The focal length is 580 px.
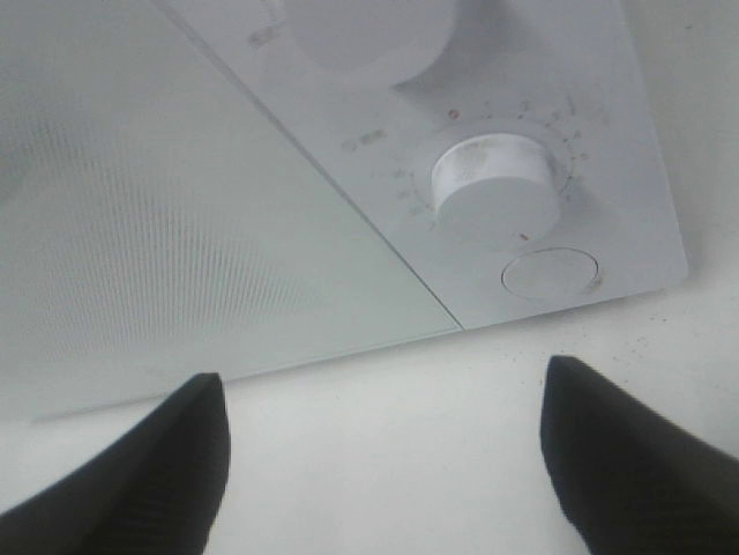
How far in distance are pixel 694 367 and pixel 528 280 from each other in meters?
0.073

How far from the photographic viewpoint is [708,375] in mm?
222

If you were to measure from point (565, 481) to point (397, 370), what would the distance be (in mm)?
187

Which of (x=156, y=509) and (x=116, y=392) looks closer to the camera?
(x=156, y=509)

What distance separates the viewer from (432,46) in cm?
12.4

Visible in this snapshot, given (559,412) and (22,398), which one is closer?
(559,412)

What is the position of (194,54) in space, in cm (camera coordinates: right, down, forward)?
(-4.4, -5.0, 14.5)

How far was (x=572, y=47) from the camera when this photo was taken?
0.140m

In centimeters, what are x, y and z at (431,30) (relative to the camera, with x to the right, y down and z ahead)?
(1.3, -4.7, 12.1)

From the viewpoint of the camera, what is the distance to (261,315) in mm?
255

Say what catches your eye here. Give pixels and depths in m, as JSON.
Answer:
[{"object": "round button", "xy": [550, 274], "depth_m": 0.217}]

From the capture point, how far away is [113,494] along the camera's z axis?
74 mm

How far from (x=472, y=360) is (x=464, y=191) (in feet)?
0.432

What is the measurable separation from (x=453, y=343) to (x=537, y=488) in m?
0.077

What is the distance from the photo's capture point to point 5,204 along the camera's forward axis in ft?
0.647

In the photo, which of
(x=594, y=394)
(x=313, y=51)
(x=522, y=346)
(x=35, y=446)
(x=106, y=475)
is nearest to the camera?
(x=106, y=475)

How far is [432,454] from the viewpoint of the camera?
10.11 inches

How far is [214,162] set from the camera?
0.580 ft
